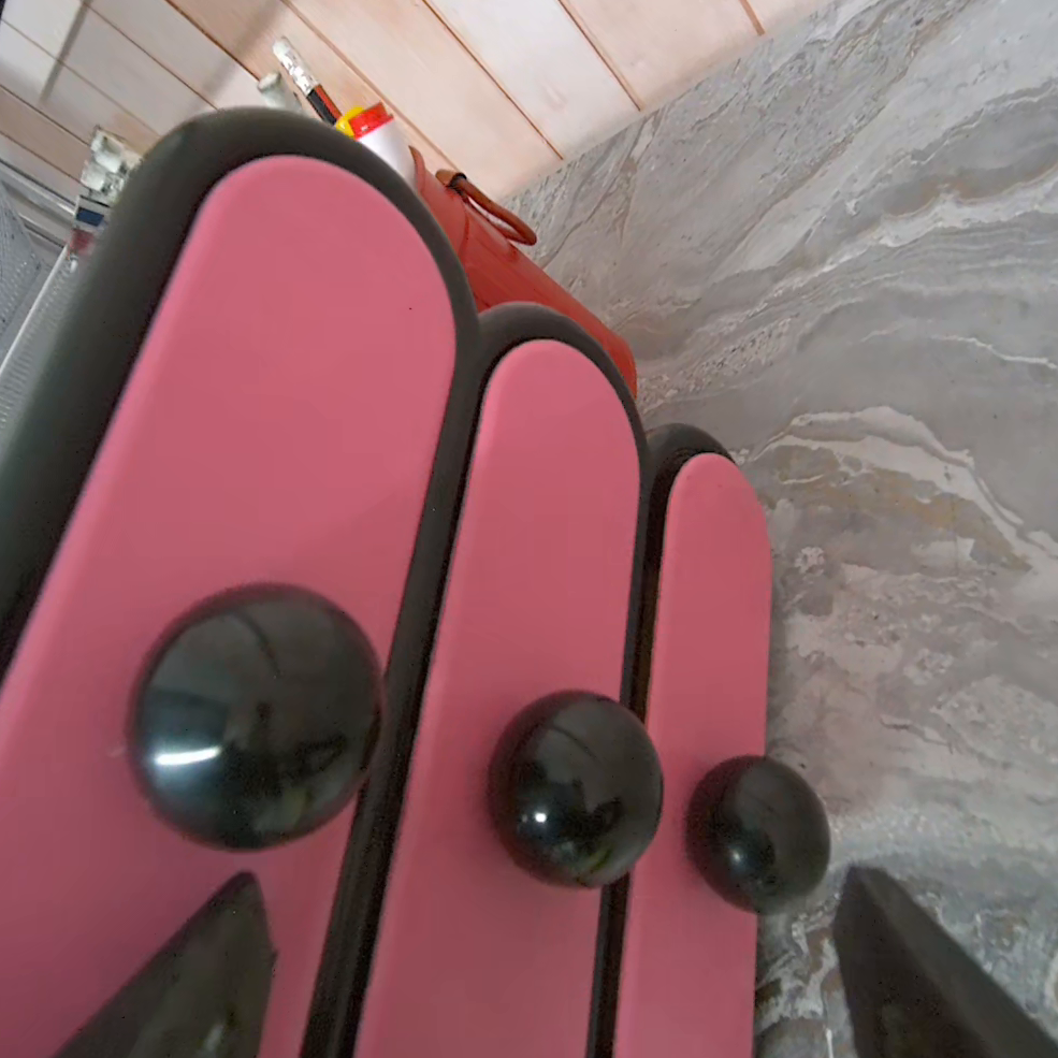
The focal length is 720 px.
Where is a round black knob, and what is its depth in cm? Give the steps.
Position in the image: (255, 721)
Edge pixels: (144, 684), (370, 750)
Span in the image = sqrt((370 - 144)^2 + (750 - 684)^2) = 235 px
Physical span: about 2.5 cm
Depth = focal length * physical span / span in the image = 720 * 2.5 / 235 = 7.7 cm
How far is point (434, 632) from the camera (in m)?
0.11
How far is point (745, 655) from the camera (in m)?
0.18
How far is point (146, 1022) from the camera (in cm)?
7.0
